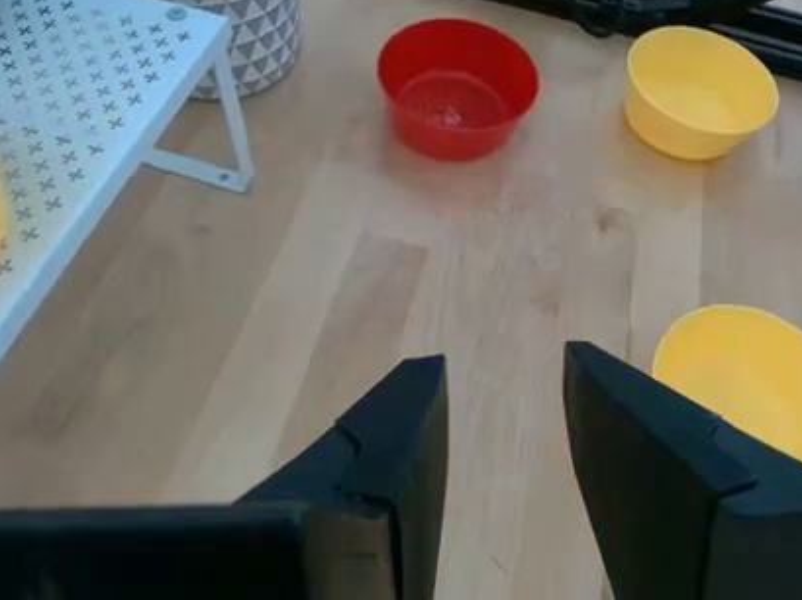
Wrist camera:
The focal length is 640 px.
Of the white perforated rack at x=79, y=57 and the yellow mini bowl at x=702, y=93, the one farther from the camera is the yellow mini bowl.
The breadth of the yellow mini bowl at x=702, y=93 is about 12.0 cm.
